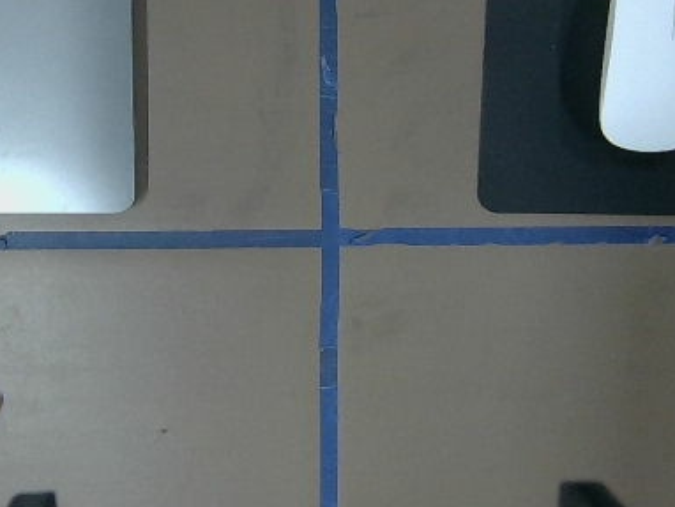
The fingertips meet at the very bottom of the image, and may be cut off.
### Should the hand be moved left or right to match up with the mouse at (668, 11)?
Confirmed: right.

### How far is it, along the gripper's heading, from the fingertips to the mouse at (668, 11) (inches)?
The mouse at (668, 11) is 10.3 in ahead.

